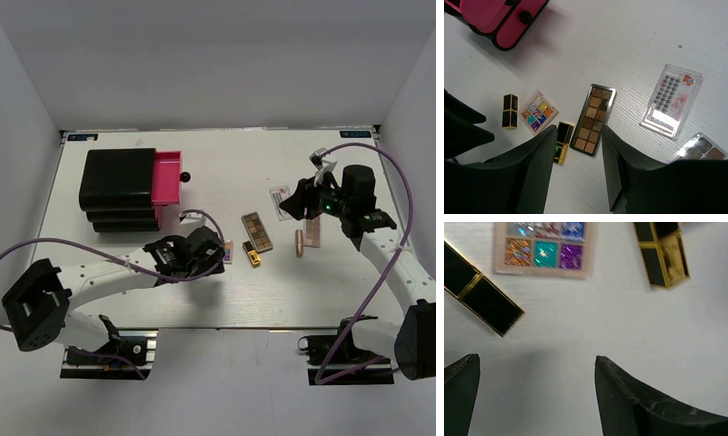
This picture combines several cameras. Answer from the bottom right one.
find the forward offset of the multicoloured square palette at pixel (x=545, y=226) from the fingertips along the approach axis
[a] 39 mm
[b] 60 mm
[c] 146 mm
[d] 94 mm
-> d
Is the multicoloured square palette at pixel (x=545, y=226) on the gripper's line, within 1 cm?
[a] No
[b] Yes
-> a
